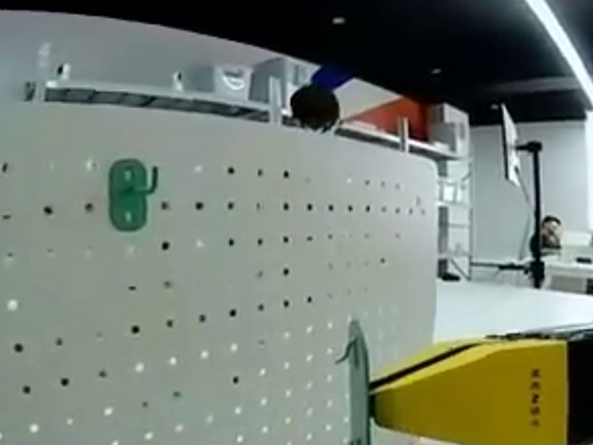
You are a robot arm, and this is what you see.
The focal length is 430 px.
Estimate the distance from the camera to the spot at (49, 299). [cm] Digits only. 21.8
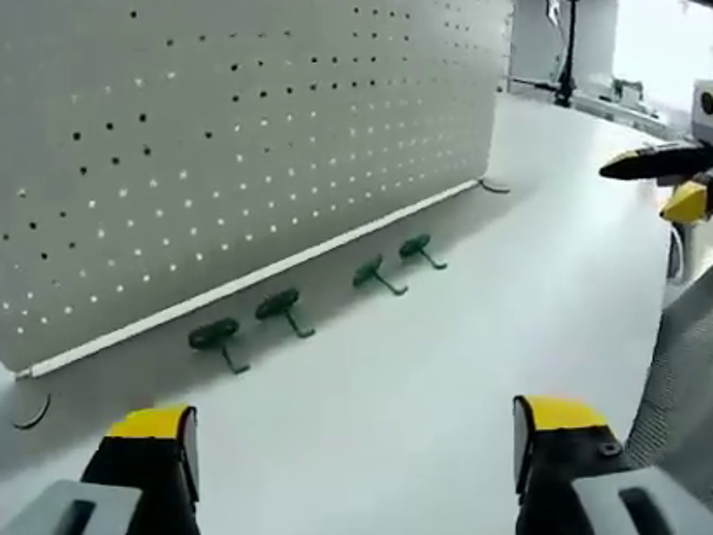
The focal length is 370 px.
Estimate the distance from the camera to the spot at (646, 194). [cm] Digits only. 61.2
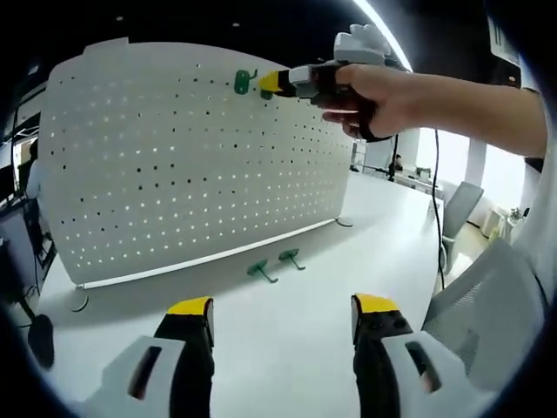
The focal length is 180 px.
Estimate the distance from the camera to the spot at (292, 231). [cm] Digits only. 45.0
